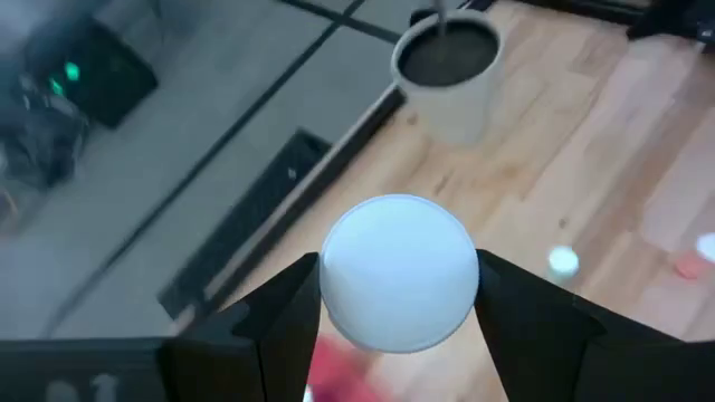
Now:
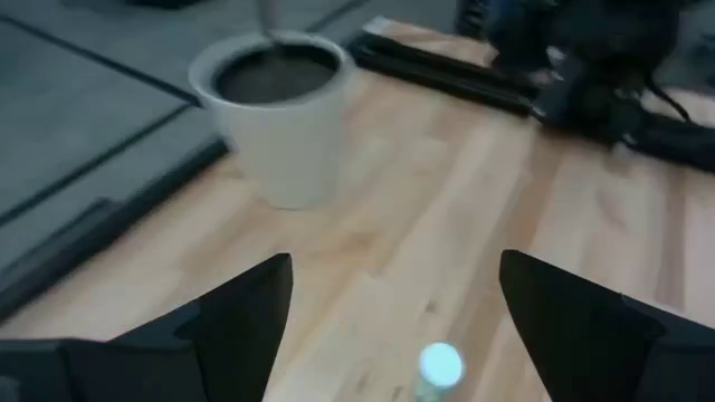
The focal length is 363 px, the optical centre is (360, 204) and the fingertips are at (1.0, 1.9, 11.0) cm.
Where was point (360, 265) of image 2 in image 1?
[508, 191]
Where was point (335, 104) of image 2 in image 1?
[493, 75]
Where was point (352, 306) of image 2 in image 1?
[502, 221]
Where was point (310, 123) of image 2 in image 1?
[473, 94]
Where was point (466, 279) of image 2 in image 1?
[596, 202]
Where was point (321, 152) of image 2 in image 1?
[480, 109]
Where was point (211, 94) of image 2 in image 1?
[397, 74]
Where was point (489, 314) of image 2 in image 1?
[612, 227]
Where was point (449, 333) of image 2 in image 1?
[577, 240]
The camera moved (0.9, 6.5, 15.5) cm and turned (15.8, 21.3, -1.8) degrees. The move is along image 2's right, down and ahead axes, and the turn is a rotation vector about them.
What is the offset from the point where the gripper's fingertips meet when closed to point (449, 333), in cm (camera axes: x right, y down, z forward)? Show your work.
Match in image 1: (577, 240)
Lens distortion: small
Without the rotation = (577, 240) rotated by (-15.8, -21.3, 1.8) degrees = (426, 340)
Parallax in x = 426 − 449 = -23 px
Pixels from centre = 426 − 360 = 66 px
Depth = (focal length × move right − pixels from centre × move ahead) / parallax = (363 × 0.9 − 66 × 15.5) / (-23) = (326.7 − 1023) / (-23) = -696.3 / (-23) = 30.3 cm
Right of the camera = (x − centre x) × depth / focal length = (449 − 360) × 30.3 / 363 = 7.4 cm
Down from the camera = (y − centre y) × depth / focal length = (333 − 204) × 30.3 / 363 = 10.8 cm
Offset = (right, down, depth) − fingertips = (7.4, 10.8, 30.3) − (1.0, 1.9, 11.0) = (6.4, 8.9, 19.3) cm
Between the fingers? no
